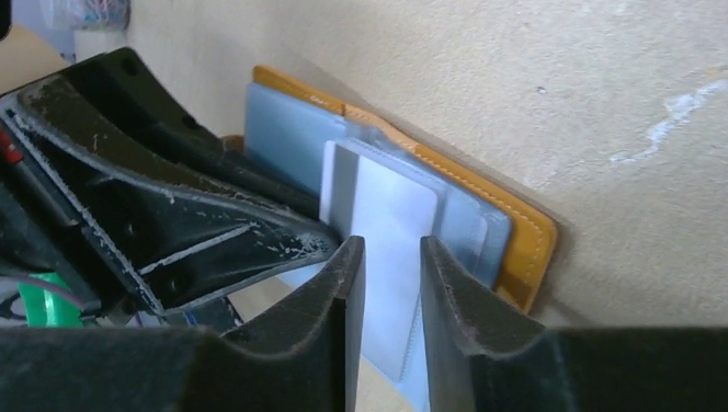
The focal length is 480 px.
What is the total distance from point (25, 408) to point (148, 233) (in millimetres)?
177

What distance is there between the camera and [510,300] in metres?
0.143

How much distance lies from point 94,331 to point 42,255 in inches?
8.13

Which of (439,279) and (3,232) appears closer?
(439,279)

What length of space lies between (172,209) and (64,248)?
42mm

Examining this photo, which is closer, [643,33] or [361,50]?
[643,33]

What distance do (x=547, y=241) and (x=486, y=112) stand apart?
44 millimetres

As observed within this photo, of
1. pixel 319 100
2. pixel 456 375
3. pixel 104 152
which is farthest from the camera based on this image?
pixel 319 100

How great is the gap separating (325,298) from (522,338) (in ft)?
0.127

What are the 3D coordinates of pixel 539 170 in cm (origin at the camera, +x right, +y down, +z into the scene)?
(5.1, -1.0, 13.4)

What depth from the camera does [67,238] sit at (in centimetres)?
18.9

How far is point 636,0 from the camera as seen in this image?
10.6 cm

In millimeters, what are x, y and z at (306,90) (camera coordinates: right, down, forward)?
(-24, -50, 205)

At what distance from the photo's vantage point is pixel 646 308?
0.117m

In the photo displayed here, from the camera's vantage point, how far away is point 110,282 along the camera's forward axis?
0.651 ft

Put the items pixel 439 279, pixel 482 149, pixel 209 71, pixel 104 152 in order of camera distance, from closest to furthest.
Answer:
1. pixel 439 279
2. pixel 482 149
3. pixel 104 152
4. pixel 209 71

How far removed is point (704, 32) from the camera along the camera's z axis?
97mm

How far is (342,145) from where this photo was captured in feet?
0.579

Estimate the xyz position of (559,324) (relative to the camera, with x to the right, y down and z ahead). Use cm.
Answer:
(5.8, 3.5, 13.8)

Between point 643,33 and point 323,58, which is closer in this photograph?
point 643,33

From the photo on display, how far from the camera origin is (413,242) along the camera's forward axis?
0.164 metres

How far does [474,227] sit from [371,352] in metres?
0.083

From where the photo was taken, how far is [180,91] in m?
0.350
